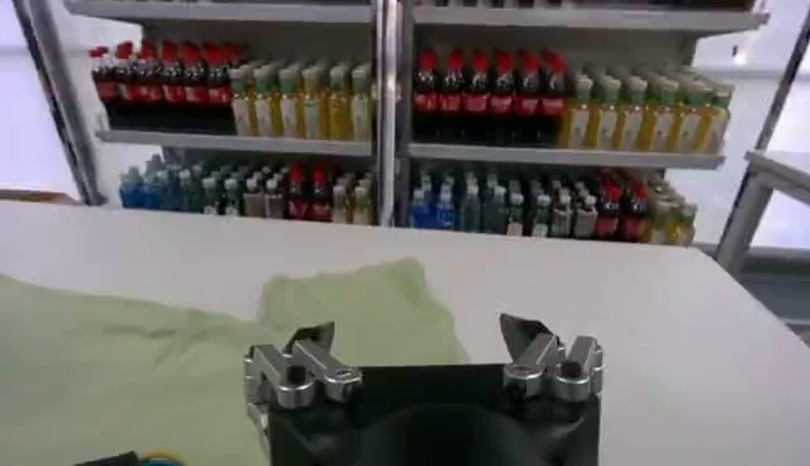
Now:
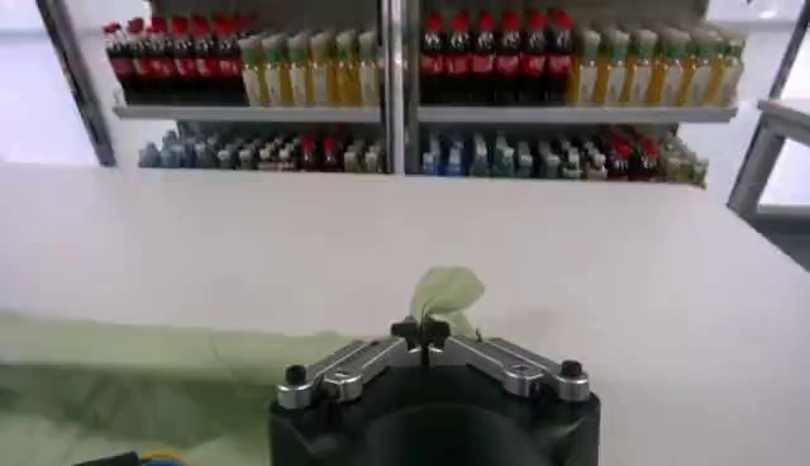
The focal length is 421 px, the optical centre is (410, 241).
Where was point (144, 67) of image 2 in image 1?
[131, 93]
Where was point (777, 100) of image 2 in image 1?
[764, 152]
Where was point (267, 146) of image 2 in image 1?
[255, 175]
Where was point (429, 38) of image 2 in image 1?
[423, 75]
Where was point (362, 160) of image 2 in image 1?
[351, 194]
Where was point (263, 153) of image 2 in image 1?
[250, 183]
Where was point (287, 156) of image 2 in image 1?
[275, 187]
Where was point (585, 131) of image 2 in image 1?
[575, 170]
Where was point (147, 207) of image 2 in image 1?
[118, 255]
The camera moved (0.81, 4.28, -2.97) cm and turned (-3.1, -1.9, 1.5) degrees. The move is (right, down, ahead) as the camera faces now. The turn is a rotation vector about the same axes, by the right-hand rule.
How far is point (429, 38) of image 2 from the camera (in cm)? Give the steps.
Match in image 1: (423, 75)
Lens distortion: small
Without the rotation = (423, 75) rotated by (3.1, 1.9, -1.5) degrees = (433, 47)
Disparity in y = 47 - 38 = 9 px, too small to triangulate
Depth ~ 117.4 cm
